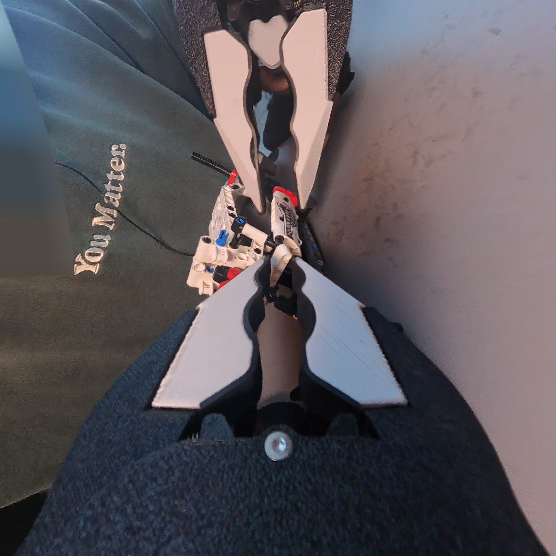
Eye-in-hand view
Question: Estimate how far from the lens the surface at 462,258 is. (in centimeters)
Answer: From where the picture was taken, the surface at 462,258 is about 10.8 cm away.

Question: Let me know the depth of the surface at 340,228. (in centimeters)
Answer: The depth of the surface at 340,228 is 19.5 cm.

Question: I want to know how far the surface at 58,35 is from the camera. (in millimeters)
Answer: Relative to the camera, the surface at 58,35 sits at a depth of 239 mm.

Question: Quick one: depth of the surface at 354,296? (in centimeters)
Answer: Along the camera's viewing axis, the surface at 354,296 is 16.4 cm out.

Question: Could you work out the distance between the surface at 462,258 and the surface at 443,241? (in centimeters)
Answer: Going straight from the surface at 462,258 to the surface at 443,241 covers 1.3 cm.

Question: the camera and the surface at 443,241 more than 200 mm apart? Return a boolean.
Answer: false

